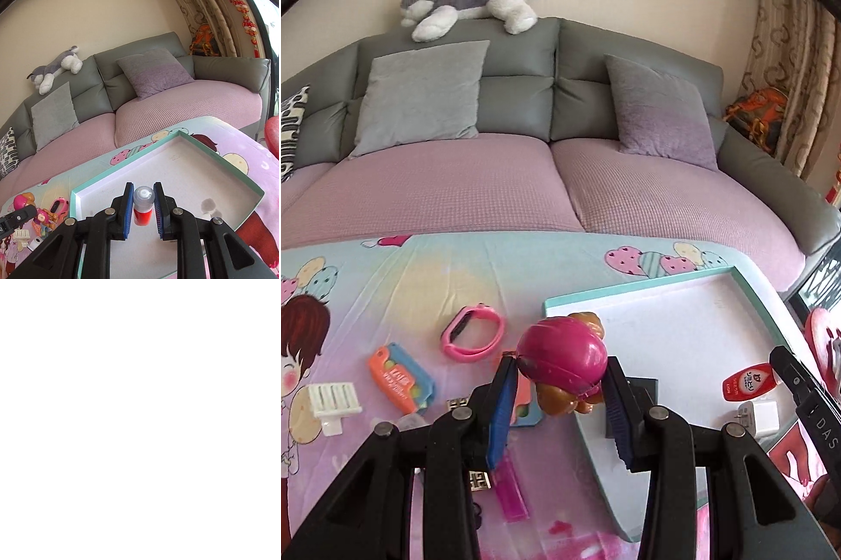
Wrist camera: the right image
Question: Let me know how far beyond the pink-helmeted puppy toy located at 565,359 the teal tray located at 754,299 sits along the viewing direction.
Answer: about 20.5 centimeters

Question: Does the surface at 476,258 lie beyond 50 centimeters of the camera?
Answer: no

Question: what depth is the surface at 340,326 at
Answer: about 21.8 centimeters

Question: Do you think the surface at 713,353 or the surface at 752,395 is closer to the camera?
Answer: the surface at 752,395

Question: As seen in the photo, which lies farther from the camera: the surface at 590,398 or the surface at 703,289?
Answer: the surface at 703,289

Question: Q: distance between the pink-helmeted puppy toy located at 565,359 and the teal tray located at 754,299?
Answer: about 34.1 centimeters

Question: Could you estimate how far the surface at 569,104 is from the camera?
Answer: about 75.7 centimeters

